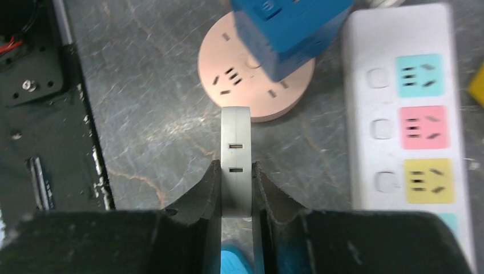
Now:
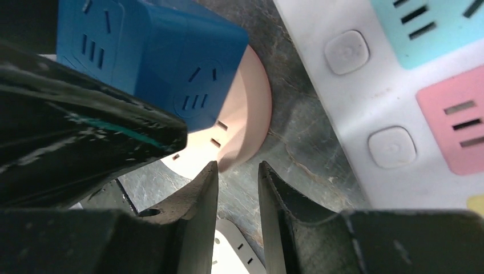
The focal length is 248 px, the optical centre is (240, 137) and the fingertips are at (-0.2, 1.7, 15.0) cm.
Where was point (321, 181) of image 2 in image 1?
[316, 150]
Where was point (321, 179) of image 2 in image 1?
[317, 149]
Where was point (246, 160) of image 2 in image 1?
[265, 122]
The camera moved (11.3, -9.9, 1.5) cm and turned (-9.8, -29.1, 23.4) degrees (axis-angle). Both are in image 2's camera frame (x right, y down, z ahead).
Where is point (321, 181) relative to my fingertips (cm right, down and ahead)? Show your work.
Same point in image 1: (316, 150)
Lens distortion: small
Corrected for the turn = (316, 150) rotated by (9.8, 29.1, -23.4) degrees = (485, 27)
Disparity in x = 485 − 321 = 164 px
Pixels from centre = 485 − 240 = 245 px
Depth = (focal length × move right − pixels from centre × move ahead) / disparity = (248 × 11.3 − 245 × 1.5) / 164 = (2802.4 − 367.5) / 164 = 2434.9 / 164 = 14.8 cm
Right of the camera = (x − centre x) × depth / focal length = (321 − 240) × 14.8 / 248 = 4.8 cm
Down from the camera = (y − centre y) × depth / focal length = (181 − 137) × 14.8 / 248 = 2.6 cm
Offset = (right, down, depth) − fingertips = (4.8, 2.6, 14.8) − (-0.2, 1.7, 15.0) = (5.0, 0.9, -0.2) cm
Between the fingers? maybe
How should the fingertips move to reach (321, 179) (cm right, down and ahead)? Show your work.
Same point in image 1: (317, 149)
Lens distortion: small
Corrected for the turn = (317, 149) rotated by (9.8, 29.1, -23.4) degrees = (487, 25)
Disparity in x = 487 − 321 = 166 px
Pixels from centre = 487 − 240 = 247 px
Depth = (focal length × move right − pixels from centre × move ahead) / disparity = (248 × 11.3 − 247 × 1.5) / 166 = (2802.4 − 370.5) / 166 = 2431.9 / 166 = 14.7 cm
Right of the camera = (x − centre x) × depth / focal length = (321 − 240) × 14.7 / 248 = 4.8 cm
Down from the camera = (y − centre y) × depth / focal length = (179 − 137) × 14.7 / 248 = 2.5 cm
Offset = (right, down, depth) − fingertips = (4.8, 2.5, 14.7) − (-0.2, 1.7, 15.0) = (5.0, 0.8, -0.3) cm
Between the fingers? maybe
